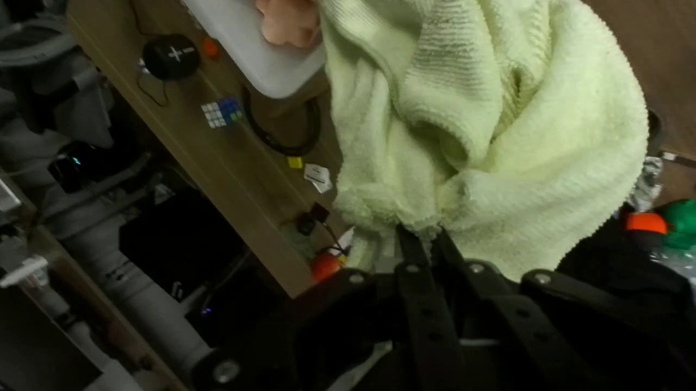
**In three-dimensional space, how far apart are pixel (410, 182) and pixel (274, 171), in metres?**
About 0.871 metres, straight-line.

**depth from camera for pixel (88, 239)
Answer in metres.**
About 2.640 metres from the camera.

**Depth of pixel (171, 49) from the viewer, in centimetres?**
87.2 centimetres or so.

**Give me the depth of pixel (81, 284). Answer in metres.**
2.309 metres from the camera.

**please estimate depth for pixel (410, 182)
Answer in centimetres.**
Roughly 16.3 centimetres.

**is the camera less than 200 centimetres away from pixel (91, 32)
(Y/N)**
Y

